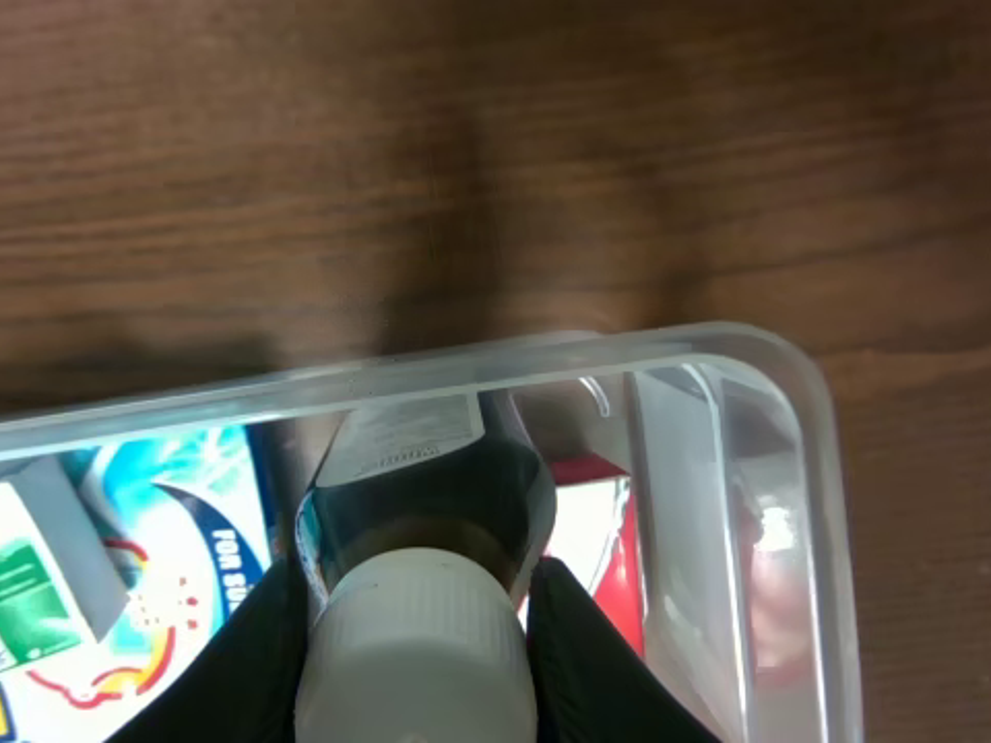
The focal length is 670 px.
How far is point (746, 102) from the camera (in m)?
0.206
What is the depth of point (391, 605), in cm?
7.9
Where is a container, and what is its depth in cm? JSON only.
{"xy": [618, 411], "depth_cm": 22.0}
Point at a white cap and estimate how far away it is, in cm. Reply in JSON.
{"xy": [416, 669], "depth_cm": 7.3}
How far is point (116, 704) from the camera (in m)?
0.212
